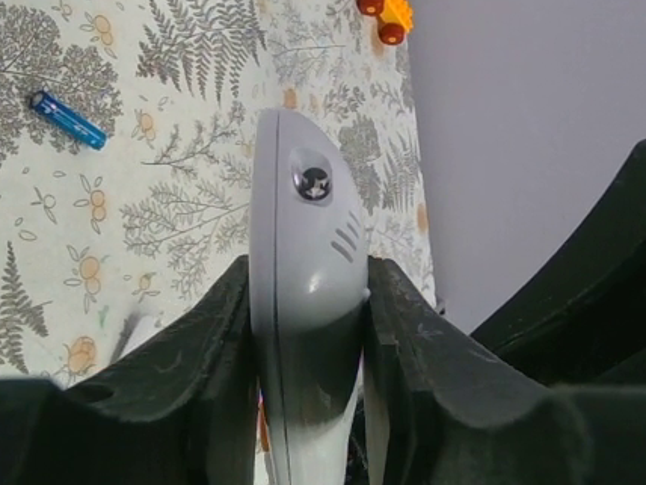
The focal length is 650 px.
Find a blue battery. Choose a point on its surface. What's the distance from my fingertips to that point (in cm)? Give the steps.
Where the fingertips would meet: at (321, 271), depth ≈ 14.9 cm
Blue battery: at (46, 103), depth ≈ 30.8 cm
Forward = object depth - fingertip depth = 30.8 - 14.9 = 15.9 cm
Right of the fingertips ≈ -13.3 cm
Down from the fingertips ≈ -6.0 cm
Distance = √(forward² + right² + down²) = √(15.9² + (-13.3)² + (-6.0)²) = 21.6 cm
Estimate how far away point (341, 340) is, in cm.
10.9
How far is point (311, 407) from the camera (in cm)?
11.4
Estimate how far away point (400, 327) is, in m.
0.101
